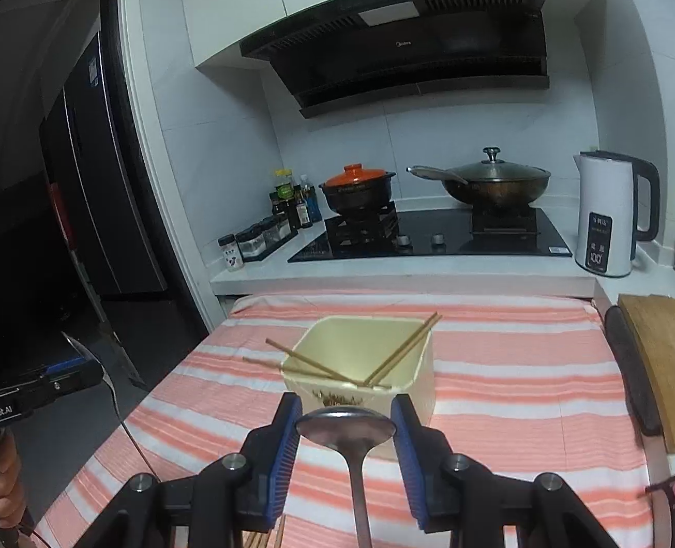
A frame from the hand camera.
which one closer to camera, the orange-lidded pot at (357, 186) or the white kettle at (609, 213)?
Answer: the white kettle
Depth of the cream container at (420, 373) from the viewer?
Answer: 12.3 inches
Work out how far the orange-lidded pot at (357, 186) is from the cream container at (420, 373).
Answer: 27.0 inches
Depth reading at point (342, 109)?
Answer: 44.6 inches
